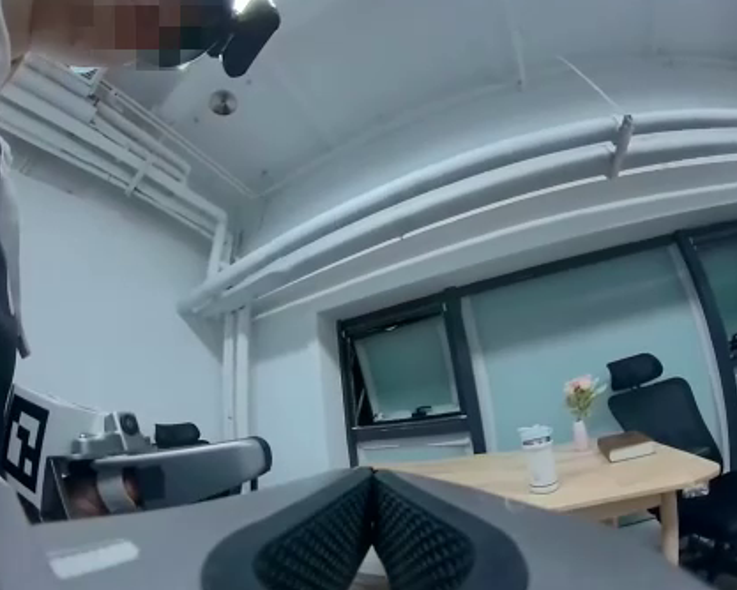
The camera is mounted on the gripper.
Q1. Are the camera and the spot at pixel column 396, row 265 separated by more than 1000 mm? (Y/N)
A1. Y

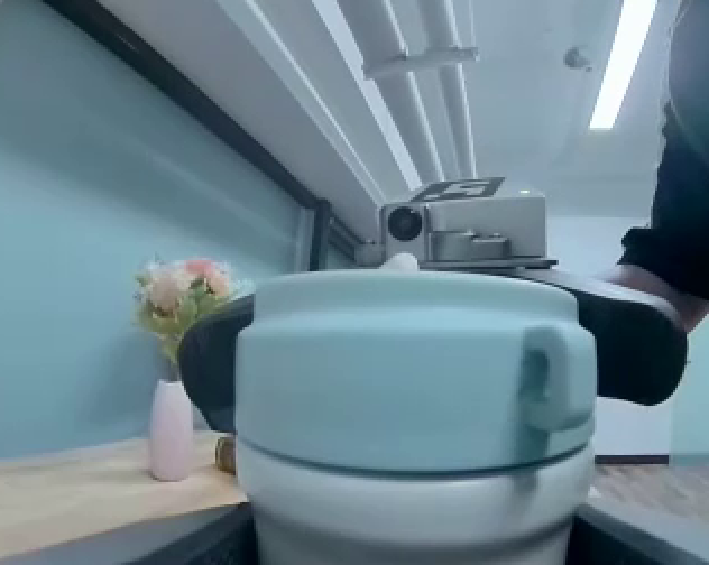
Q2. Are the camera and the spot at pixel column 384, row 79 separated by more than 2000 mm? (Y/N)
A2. N

